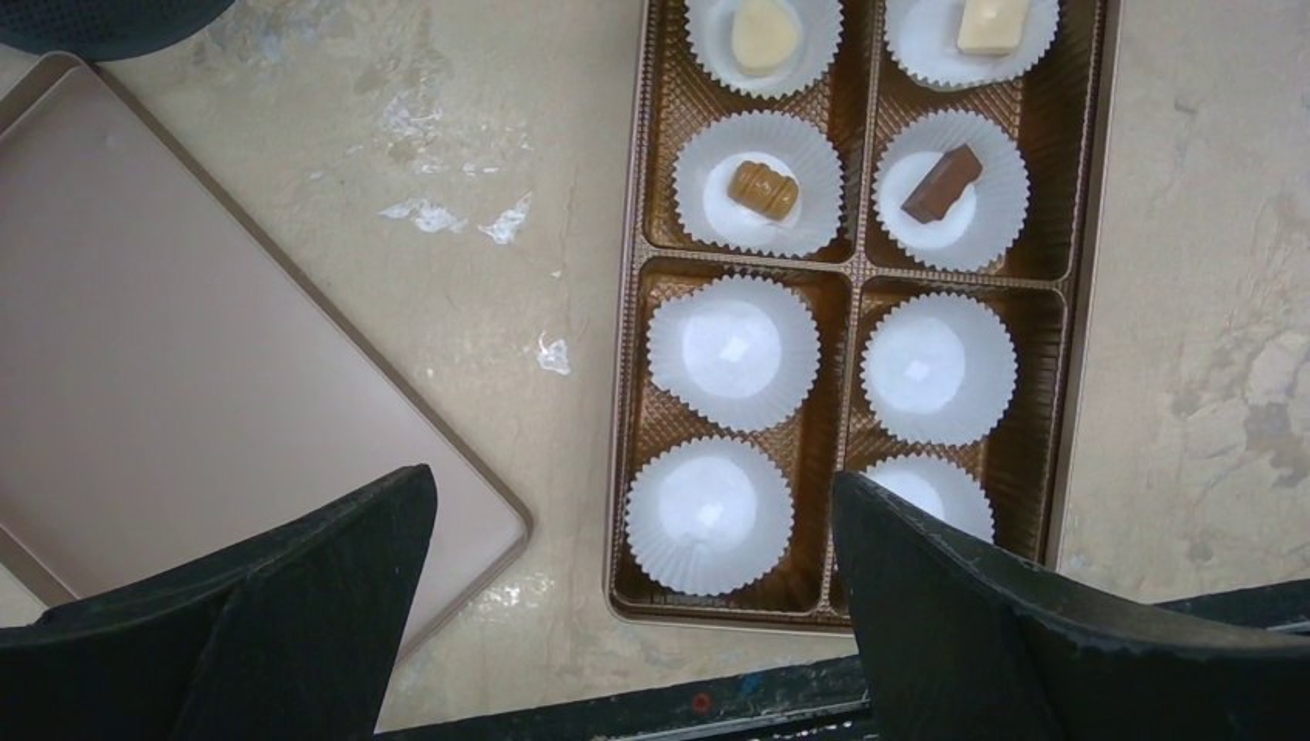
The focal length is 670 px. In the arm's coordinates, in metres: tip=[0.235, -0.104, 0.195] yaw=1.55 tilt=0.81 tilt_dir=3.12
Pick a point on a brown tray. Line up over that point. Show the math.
Brown tray: at (858, 277)
Where the gripper would land: (642, 414)
Offset right in the picture ≈ 0.093 m
Offset up in the picture ≈ 0.063 m
Picture right, in the arm's axes = (cos(yaw), sin(yaw)) = (cos(1.55), sin(1.55)) = (0.021, 1.000)
Picture up, in the arm's axes = (-sin(yaw), cos(yaw)) = (-1.000, 0.021)
Move = offset right × picture right + offset up × picture up = 0.093 × (0.021, 1.000) + 0.063 × (-1.000, 0.021) = (-0.061, 0.094) m
Goal = tip + move = (0.235, -0.104) + (-0.061, 0.094) = (0.174, -0.010) m
Distance to move = √((-0.061)² + 0.094²) = 0.112 m
Lined up before the move (within 0.02 m)? 0.112 ≥ 0.02, so no
